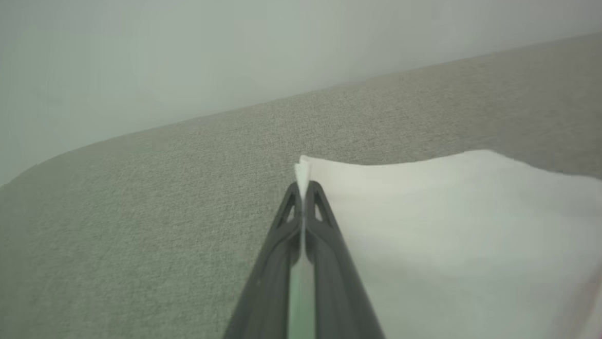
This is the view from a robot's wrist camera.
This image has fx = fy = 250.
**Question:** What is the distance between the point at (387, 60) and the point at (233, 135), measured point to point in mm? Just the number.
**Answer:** 301

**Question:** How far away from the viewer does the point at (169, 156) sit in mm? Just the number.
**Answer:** 190

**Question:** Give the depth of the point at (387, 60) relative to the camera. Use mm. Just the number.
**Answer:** 388

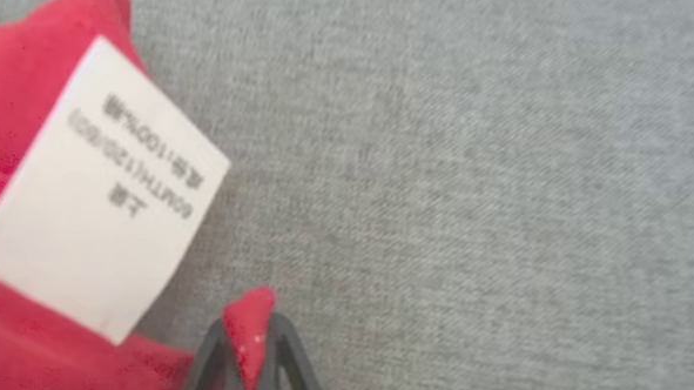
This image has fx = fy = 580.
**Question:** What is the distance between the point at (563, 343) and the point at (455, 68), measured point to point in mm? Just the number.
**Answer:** 64

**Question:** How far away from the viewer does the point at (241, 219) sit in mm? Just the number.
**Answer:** 116

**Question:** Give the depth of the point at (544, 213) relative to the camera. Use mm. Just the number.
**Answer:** 125

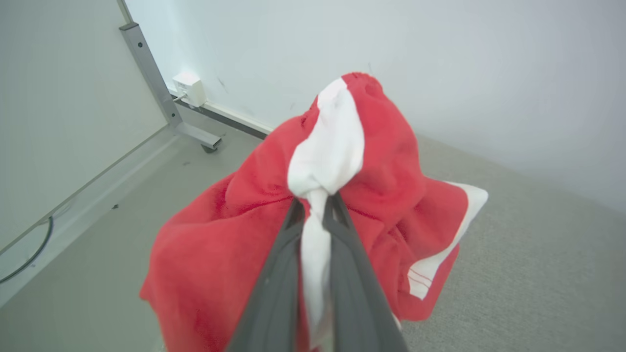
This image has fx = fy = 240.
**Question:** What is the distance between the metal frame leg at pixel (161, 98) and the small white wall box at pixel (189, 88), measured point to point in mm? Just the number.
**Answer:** 95

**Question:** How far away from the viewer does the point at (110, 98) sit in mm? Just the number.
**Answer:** 622

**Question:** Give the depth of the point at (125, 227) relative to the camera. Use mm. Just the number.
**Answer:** 659

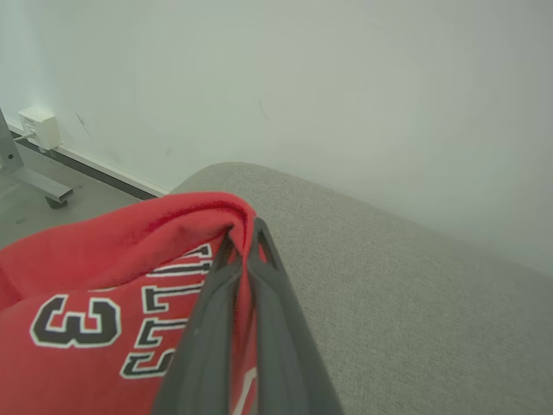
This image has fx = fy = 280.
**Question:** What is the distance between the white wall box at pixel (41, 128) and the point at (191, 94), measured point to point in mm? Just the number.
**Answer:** 471

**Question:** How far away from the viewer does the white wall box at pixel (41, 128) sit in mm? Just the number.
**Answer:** 657

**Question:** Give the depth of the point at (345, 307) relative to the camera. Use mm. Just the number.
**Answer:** 266

